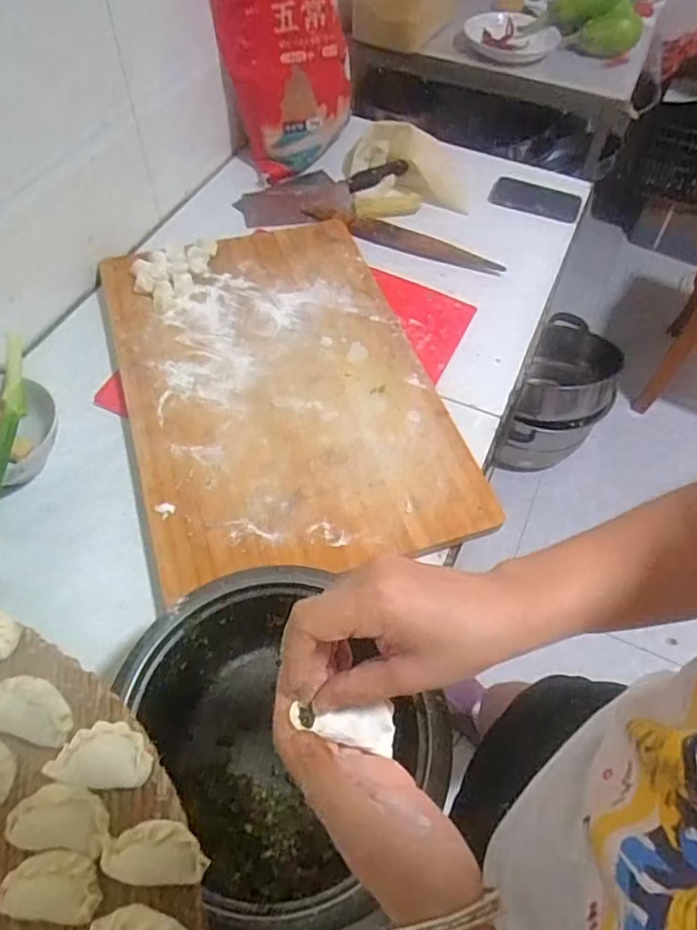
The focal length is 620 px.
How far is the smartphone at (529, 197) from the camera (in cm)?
107.0
